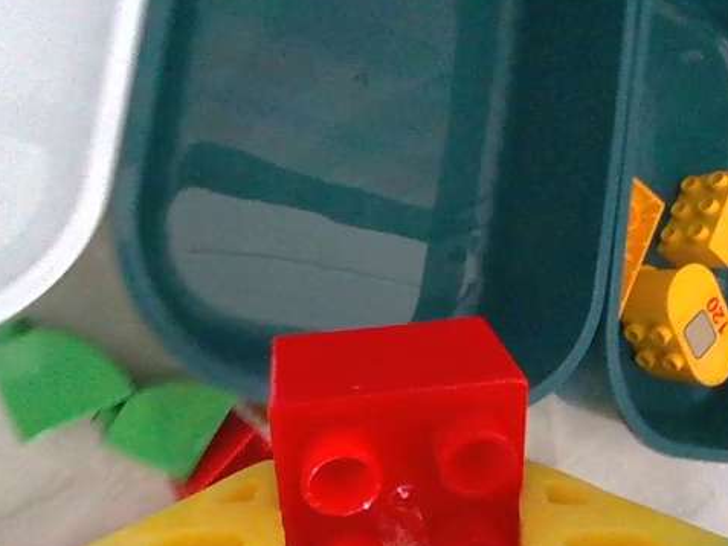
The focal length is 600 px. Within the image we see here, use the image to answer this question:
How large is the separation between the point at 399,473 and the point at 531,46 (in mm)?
242

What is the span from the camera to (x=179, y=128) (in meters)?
0.216

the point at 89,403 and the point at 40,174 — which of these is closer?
the point at 89,403

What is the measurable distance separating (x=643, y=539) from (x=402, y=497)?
2.7 cm

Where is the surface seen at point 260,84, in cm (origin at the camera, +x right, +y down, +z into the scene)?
(-3.9, -7.2, 23.0)

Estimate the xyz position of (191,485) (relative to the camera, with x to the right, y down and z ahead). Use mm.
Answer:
(-53, 66, 189)

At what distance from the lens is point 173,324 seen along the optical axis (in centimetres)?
15.4

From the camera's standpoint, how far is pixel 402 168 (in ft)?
0.830

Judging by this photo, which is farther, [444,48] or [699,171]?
[699,171]

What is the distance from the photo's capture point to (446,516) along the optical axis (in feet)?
0.236

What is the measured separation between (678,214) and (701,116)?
68 millimetres

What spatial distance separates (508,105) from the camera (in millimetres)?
269

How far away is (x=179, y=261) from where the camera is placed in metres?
0.214

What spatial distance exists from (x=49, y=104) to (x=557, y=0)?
0.203 meters

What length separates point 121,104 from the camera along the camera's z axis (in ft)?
0.491

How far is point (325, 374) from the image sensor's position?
72 millimetres

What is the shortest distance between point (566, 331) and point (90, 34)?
0.635 feet

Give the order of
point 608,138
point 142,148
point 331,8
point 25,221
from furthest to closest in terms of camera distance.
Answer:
1. point 331,8
2. point 608,138
3. point 25,221
4. point 142,148

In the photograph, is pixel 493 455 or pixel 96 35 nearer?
pixel 493 455

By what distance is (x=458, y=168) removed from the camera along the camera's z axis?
264mm

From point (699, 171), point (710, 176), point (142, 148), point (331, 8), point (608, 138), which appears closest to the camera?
point (142, 148)

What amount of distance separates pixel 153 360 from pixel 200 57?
0.110 meters

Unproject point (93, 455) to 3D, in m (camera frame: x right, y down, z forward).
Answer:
(-0.091, 0.061, 0.206)
